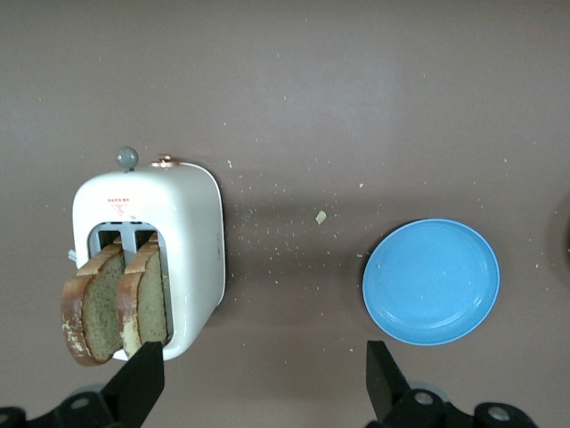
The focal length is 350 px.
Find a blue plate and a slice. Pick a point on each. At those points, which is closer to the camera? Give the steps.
Blue plate: pixel (430, 287), depth ~ 52.3 cm
Slice: pixel (90, 325), depth ~ 32.4 cm
Comparison: 32.4 < 52.3
Answer: slice
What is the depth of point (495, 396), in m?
0.561
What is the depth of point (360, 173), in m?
0.499
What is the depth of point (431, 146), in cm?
48.6
